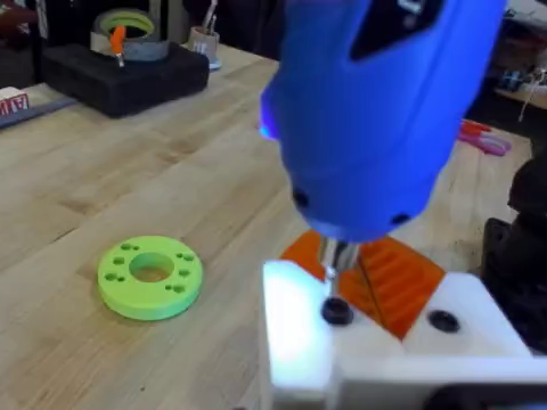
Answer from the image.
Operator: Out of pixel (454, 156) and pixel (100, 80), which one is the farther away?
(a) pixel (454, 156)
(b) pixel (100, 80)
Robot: a
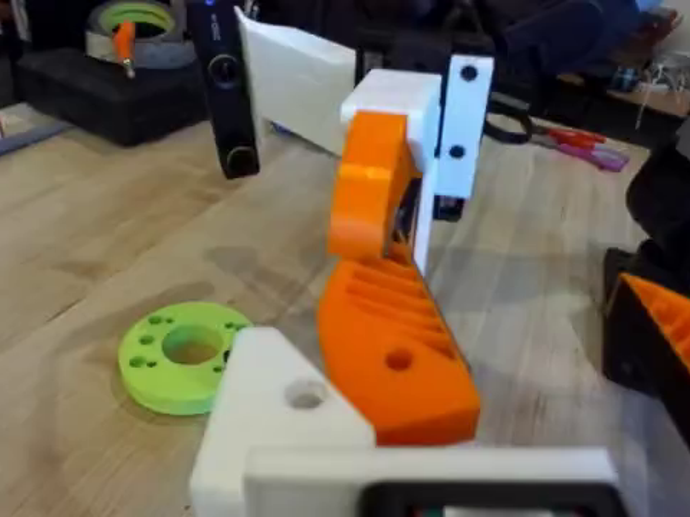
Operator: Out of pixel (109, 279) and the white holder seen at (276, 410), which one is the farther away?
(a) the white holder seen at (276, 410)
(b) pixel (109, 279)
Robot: b
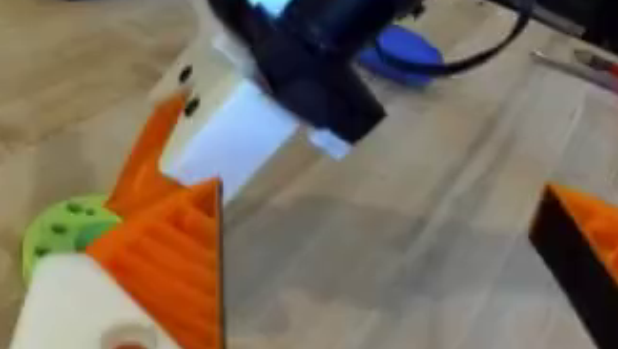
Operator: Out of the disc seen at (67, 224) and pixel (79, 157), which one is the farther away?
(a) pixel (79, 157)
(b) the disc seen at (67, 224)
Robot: a
